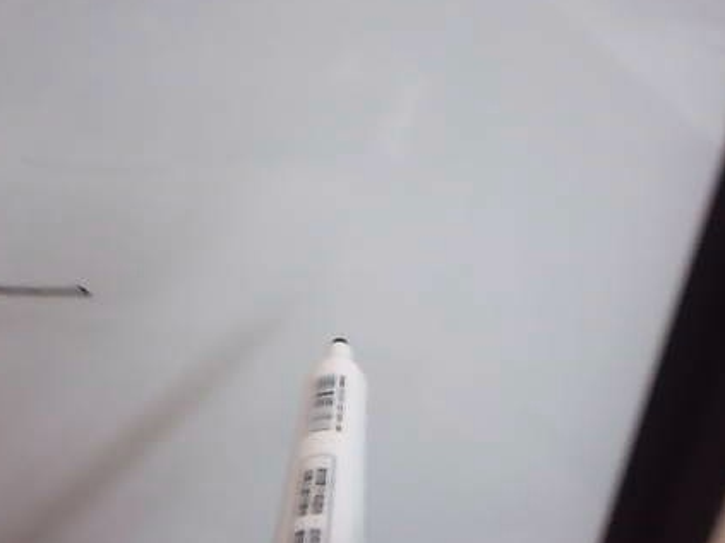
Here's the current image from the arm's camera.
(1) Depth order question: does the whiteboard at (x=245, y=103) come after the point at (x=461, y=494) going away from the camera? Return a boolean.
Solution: false
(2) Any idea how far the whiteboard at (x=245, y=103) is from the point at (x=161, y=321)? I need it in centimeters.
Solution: 9.2 cm
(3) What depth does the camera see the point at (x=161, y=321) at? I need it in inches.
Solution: 11.7 in
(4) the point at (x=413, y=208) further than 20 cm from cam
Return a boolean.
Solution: true
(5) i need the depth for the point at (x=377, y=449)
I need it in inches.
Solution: 12.2 in
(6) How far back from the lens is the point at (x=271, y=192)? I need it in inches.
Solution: 10.6 in
